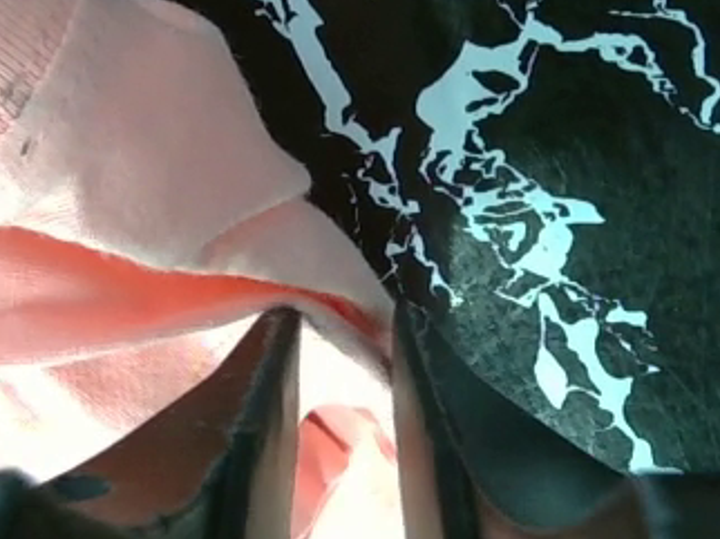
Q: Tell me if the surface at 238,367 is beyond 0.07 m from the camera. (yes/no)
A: Yes.
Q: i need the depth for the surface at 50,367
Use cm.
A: Close to 15.1 cm.
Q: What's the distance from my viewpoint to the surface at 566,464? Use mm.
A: Somewhere near 83 mm.
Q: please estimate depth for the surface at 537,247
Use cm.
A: About 17.4 cm from the camera.
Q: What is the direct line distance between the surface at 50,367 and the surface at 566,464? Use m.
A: Roughly 0.099 m.
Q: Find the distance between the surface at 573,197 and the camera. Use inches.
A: 6.5 in.
